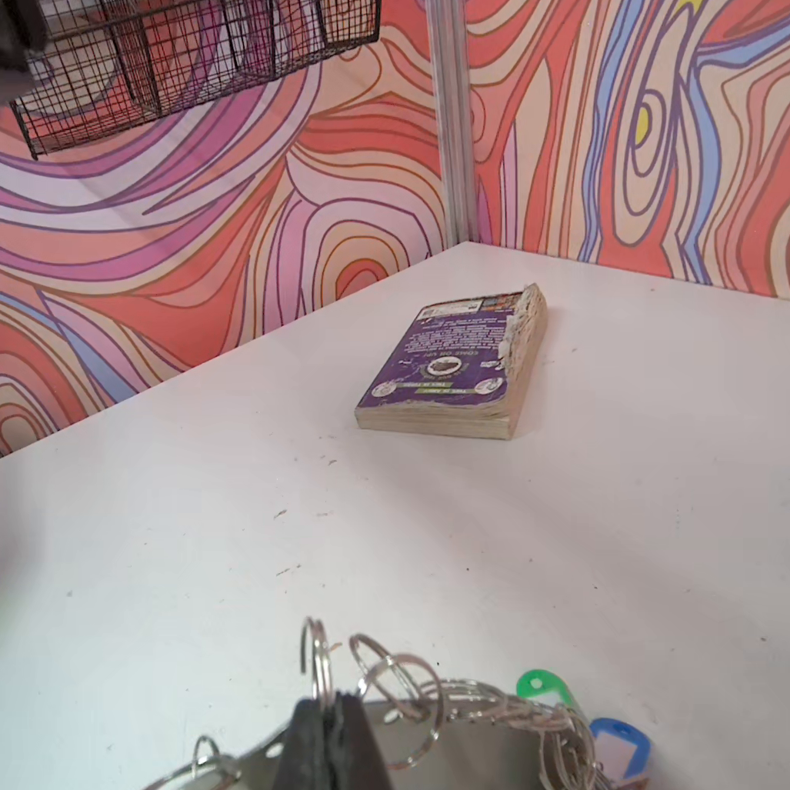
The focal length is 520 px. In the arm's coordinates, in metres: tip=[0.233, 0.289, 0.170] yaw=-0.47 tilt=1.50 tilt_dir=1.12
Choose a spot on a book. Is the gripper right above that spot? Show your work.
Book: at (449, 386)
Spot straight below the gripper: below the picture
Error right in the picture: about 0.086 m
Error up in the picture: about 0.327 m
Picture right, in the arm's axes = (cos(yaw), sin(yaw)) = (cos(-0.47), sin(-0.47)) = (0.892, -0.453)
Picture up, in the arm's axes = (-sin(yaw), cos(yaw)) = (0.453, 0.892)
Move = error right * picture right + error up * picture up = 0.086 * (0.892, -0.453) + 0.327 * (0.453, 0.892) = (0.225, 0.253) m
New position = tip + move = (0.233, 0.289) + (0.225, 0.253) = (0.458, 0.542) m
Length of the move = sqrt(0.225^2 + 0.253^2) = 0.339 m
Lined up (within 0.02 m)? 0.339 >= 0.02, so no
